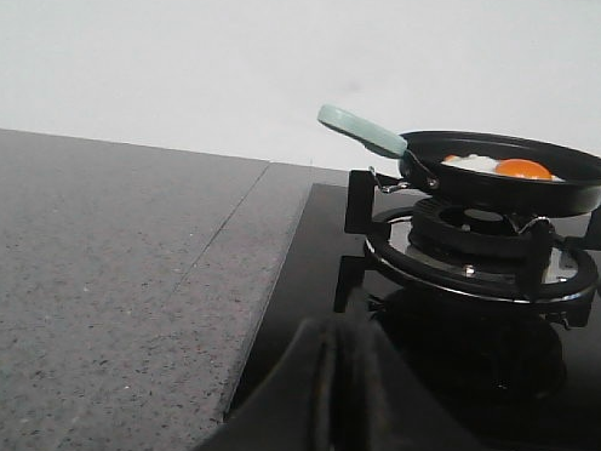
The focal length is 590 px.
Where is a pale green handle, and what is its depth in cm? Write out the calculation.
Pixel: (360, 130)
Edge pixels: (319, 112), (403, 151)
Size in pixels = √((403 - 319)² + (151 - 112)²) = 93 px
Physical size ≈ 6.1 cm
Depth = focal length · physical size / size in pixels = 590 · 6.1 / 93 = 38.7 cm
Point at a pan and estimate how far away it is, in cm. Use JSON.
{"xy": [509, 186], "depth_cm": 36.9}
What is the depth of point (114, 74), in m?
0.710
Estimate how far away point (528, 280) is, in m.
0.404
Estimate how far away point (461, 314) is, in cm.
38.0
